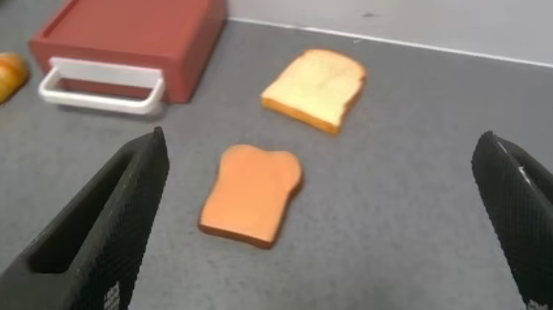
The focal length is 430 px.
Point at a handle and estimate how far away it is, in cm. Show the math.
Position in the image: (106, 73)
Opposite edges: (44, 79), (163, 93)
Apparent span = sqrt((163 - 44)**2 + (93 - 79)**2) = 120 px
True span ~ 15.4 cm
Distance = focal length * true span / apparent span = 430 * 15.4 / 120 = 55.2 cm
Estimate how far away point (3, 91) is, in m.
0.55
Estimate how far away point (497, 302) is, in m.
0.41
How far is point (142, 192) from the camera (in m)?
0.10
